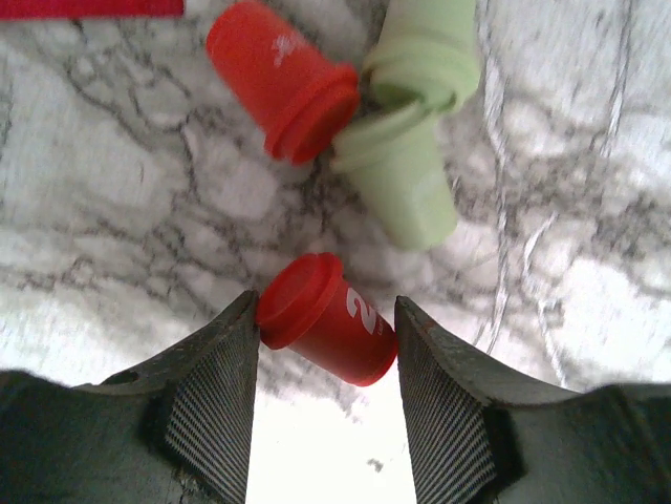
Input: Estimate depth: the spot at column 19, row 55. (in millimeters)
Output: 135 millimeters or so.
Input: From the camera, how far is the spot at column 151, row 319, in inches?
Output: Somewhere near 5.9 inches.
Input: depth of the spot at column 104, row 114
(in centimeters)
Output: Approximately 14.0 centimeters.
